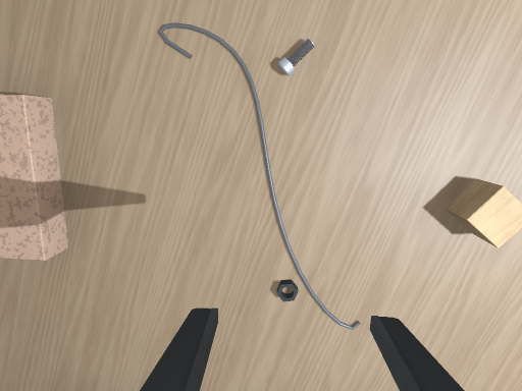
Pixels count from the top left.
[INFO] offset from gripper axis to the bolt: Right: 1 cm and up: 11 cm
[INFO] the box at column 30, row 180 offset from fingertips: Left: 19 cm, up: 2 cm and forward: 14 cm
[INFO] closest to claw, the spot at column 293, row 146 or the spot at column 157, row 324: The spot at column 293, row 146
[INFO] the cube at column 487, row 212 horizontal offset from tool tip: Right: 14 cm
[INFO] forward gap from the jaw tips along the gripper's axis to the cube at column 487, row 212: 12 cm
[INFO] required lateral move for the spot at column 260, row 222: Left
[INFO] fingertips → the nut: 18 cm
